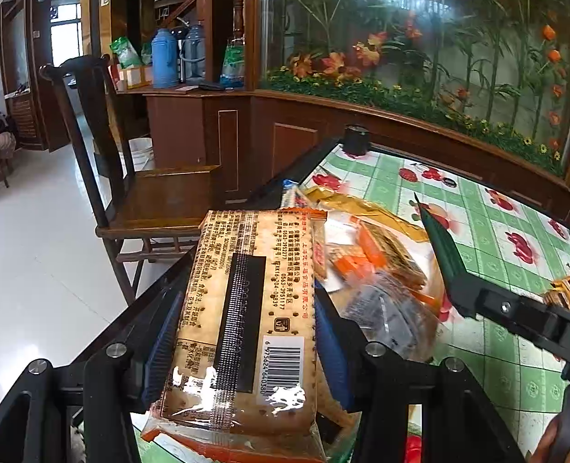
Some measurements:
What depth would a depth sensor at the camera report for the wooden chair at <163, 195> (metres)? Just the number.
0.92
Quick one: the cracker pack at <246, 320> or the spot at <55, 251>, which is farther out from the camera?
spot at <55, 251>
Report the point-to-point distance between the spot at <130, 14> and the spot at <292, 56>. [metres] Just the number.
1.26
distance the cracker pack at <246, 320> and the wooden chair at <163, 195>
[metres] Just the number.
0.92
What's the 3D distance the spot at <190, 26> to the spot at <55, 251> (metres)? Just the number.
1.58
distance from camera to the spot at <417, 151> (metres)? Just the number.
1.19
